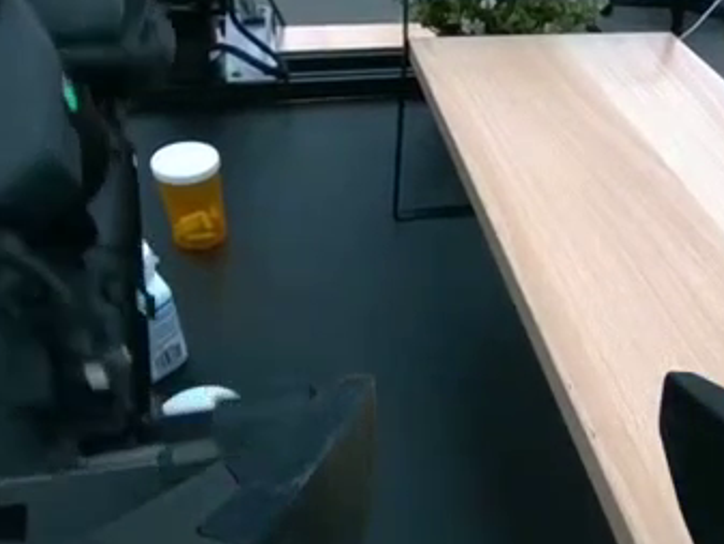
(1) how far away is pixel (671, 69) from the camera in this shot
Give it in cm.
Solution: Roughly 42.9 cm.
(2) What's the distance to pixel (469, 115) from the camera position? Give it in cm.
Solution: 38.2 cm.
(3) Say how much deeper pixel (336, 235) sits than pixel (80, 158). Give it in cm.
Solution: About 31.9 cm further away.
